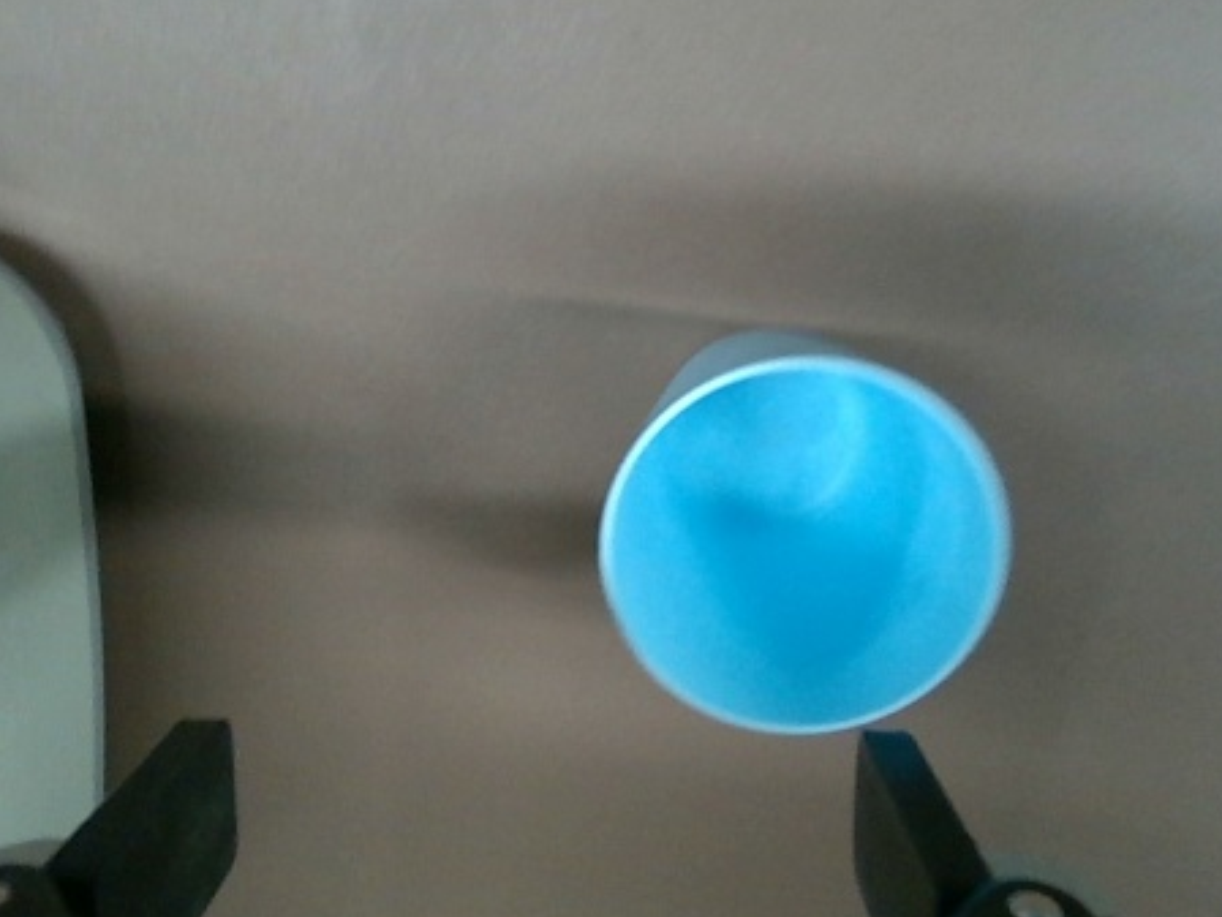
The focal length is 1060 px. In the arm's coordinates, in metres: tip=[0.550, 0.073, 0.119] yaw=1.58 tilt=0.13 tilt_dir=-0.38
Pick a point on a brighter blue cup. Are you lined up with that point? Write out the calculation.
Brighter blue cup: pixel (806, 512)
Spot straight below the gripper: (599, 515)
Error right in the image ≈ 0.056 m
Error up in the image ≈ 0.001 m
Image right, in the arm's axes = (cos(yaw), sin(yaw)) = (cos(1.58), sin(1.58)) = (-0.009, 1.000)
Image up, in the arm's axes = (-sin(yaw), cos(yaw)) = (-1.000, -0.009)
Move = error right × image right + error up × image up = 0.056 × (-0.009, 1.000) + 0.001 × (-1.000, -0.009) = (-0.002, 0.056) m
Target = tip + move = (0.550, 0.073) + (-0.002, 0.056) = (0.548, 0.129) m
Length of the move = √((-0.002)² + 0.056²) = 0.056 m
Lined up (within 0.02 m)? 0.056 ≥ 0.02, so no
